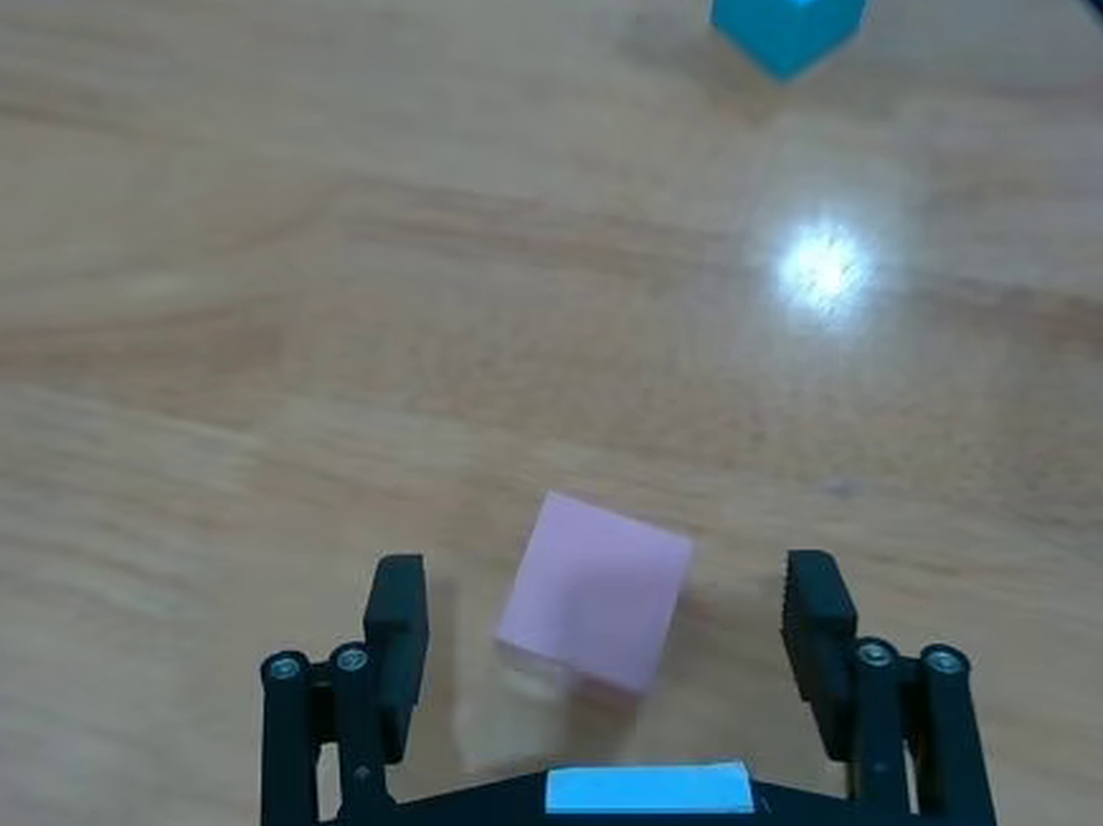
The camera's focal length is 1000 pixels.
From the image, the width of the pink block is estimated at 0.03 m.
